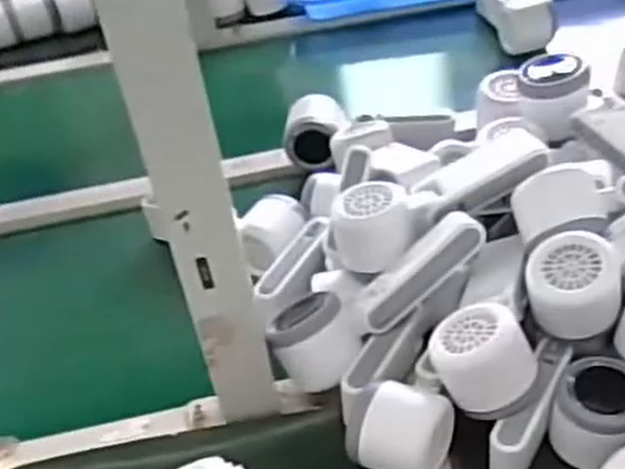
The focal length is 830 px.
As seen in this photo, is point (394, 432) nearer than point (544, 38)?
Yes

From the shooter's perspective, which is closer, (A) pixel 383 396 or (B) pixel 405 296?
(A) pixel 383 396

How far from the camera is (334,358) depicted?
1.915 ft

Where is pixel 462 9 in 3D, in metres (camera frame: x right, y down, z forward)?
(0.199, -0.291, 1.144)

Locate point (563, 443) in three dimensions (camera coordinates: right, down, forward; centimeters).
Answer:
(16.4, 13.6, 52.4)

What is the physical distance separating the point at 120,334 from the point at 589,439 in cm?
68.5

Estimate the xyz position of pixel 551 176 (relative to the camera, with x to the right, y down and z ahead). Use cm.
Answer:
(16.4, -3.8, 57.8)

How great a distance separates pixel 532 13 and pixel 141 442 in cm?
67.8

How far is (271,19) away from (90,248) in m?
0.406

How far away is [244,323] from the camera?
538 millimetres

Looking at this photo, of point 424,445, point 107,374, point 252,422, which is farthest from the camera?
point 107,374

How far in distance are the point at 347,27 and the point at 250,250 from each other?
22.66 inches

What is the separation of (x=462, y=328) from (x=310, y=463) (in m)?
0.129

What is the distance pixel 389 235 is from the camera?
0.603m

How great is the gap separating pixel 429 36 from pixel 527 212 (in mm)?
647

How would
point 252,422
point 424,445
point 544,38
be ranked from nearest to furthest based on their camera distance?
point 424,445, point 252,422, point 544,38

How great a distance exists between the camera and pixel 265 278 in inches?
26.40

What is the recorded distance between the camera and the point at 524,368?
50.7cm

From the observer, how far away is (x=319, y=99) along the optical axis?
0.868 meters

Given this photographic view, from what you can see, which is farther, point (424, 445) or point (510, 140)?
point (510, 140)

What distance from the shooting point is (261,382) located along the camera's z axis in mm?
568

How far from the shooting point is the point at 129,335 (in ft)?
3.462

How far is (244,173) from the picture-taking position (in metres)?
0.856
